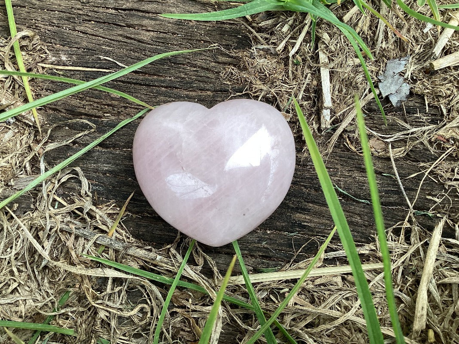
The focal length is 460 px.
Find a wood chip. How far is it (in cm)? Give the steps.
Location: (324, 87)
Edge pixels: (321, 41), (327, 128)
Size in pixels = √((327 - 321)² + (128 - 41)²) = 87 px
Physical size ≈ 3.5 cm
Distance from the camera = focal length · physical size / size in pixels = 460 · 3.5 / 87 = 18.5 cm
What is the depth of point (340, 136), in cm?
18.5
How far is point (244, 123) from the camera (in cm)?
16.5
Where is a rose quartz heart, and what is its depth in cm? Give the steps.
Location: (214, 166)
Edge pixels: (134, 166), (294, 166)
Size in pixels = 294 - 134 = 160 px
Physical size ≈ 5.8 cm
Distance from the camera = focal length · physical size / size in pixels = 460 · 5.8 / 160 = 16.7 cm
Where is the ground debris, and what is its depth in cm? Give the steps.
Location: (395, 81)
Edge pixels: (394, 105), (395, 59)
Size in pixels = √((395 - 394)² + (105 - 59)²) = 46 px
Physical size ≈ 1.9 cm
Distance from the camera = focal length · physical size / size in pixels = 460 · 1.9 / 46 = 19.0 cm
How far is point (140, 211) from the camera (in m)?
0.18
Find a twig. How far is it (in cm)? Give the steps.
Location: (426, 281)
Edge pixels: (415, 336), (442, 218)
Size in pixels = √((442 - 415)² + (336 - 218)²) = 121 px
Physical size ≈ 4.7 cm
Distance from the camera = focal length · physical size / size in pixels = 460 · 4.7 / 121 = 17.9 cm
